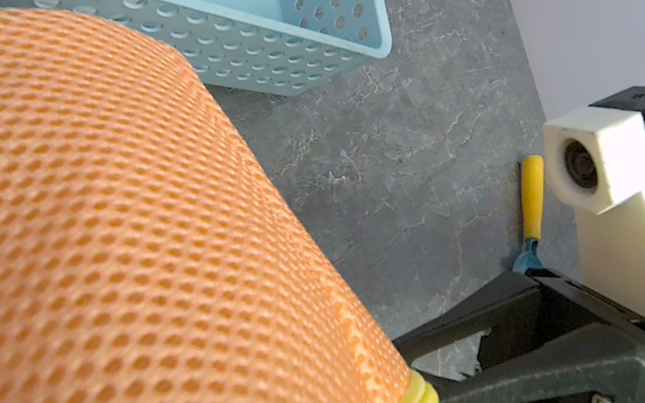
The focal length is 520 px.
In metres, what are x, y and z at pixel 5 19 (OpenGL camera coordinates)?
(-0.056, 0.030, -0.096)

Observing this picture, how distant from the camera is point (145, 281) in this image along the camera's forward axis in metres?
0.074

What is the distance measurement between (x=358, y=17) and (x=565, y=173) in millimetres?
193

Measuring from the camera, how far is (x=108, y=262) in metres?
0.074

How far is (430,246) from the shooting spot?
453 millimetres

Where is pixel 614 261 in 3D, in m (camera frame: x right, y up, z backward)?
(0.111, -0.021, -0.197)

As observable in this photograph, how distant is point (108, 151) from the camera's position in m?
0.084

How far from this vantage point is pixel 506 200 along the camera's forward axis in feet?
1.881

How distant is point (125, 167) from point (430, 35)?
1.681ft

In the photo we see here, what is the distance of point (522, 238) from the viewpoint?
0.575 meters

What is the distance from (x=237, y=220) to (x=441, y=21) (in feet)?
1.765

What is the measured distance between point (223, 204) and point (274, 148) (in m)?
0.269

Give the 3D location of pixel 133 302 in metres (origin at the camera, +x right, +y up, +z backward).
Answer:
(-0.025, -0.013, -0.072)

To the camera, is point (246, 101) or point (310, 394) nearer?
point (310, 394)

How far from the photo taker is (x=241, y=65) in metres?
0.304

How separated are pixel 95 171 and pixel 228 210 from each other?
0.022 metres

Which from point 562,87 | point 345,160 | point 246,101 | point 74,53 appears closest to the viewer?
point 74,53

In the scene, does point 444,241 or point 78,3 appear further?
point 444,241

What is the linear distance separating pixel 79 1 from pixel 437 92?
1.234ft

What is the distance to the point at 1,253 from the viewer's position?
7.3cm

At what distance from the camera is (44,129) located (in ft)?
0.272

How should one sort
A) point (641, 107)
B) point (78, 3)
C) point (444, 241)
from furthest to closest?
point (444, 241) → point (78, 3) → point (641, 107)

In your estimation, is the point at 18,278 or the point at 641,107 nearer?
the point at 18,278
